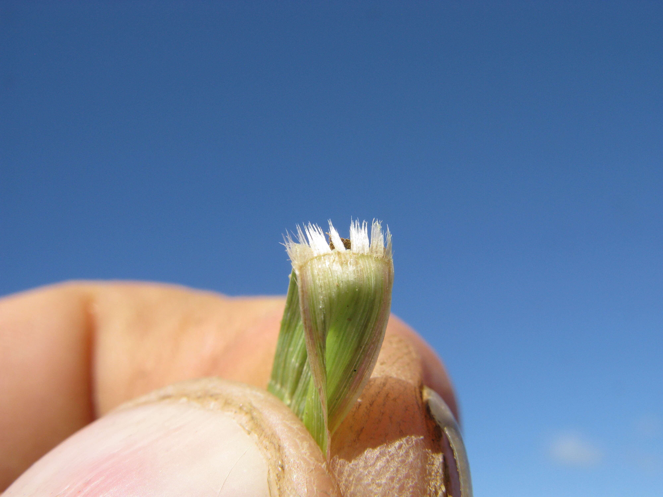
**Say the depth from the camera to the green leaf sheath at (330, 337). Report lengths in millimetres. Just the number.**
41

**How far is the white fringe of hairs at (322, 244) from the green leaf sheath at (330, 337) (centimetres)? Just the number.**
0.6

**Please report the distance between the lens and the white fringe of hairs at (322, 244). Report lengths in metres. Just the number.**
0.039

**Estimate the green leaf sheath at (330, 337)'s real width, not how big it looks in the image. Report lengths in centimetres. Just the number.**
0.6

